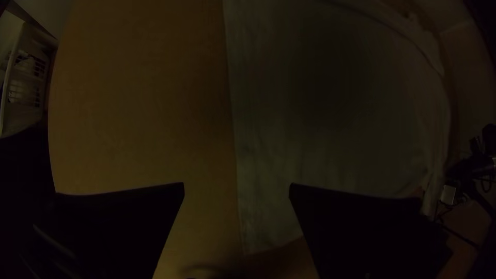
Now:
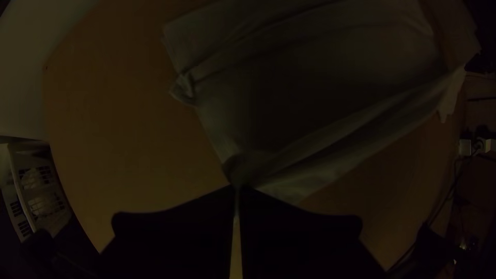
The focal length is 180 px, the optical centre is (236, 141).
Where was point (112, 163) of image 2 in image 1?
[124, 23]
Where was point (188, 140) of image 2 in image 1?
[204, 20]
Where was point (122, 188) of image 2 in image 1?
[117, 45]
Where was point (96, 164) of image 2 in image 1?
[108, 23]
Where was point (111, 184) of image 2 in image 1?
[110, 40]
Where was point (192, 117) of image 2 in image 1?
[217, 8]
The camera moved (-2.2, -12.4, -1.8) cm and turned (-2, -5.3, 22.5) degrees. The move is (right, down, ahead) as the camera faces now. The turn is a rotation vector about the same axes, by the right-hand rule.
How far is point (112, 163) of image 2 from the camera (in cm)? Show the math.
Match in image 1: (124, 23)
Lens distortion: too large to triangulate
Depth by eye ≈ 19.0 cm
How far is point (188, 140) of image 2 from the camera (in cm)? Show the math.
Match in image 1: (204, 20)
Lens distortion: too large to triangulate
Depth by eye ≈ 18.9 cm
